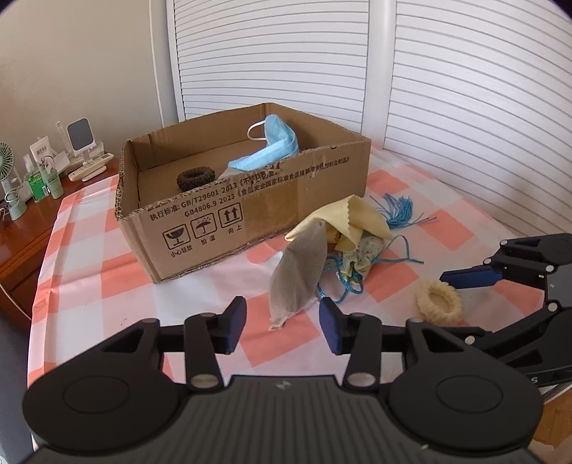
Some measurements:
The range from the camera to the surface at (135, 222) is 17.2 centimeters.
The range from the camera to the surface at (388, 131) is 44.5 centimeters.
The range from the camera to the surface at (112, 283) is 21.7 centimeters.
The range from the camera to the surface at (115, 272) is 22.7 centimeters.
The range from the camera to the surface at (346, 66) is 44.8 centimeters.
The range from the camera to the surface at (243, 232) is 23.5 centimeters.
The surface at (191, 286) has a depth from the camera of 21.8 centimeters.
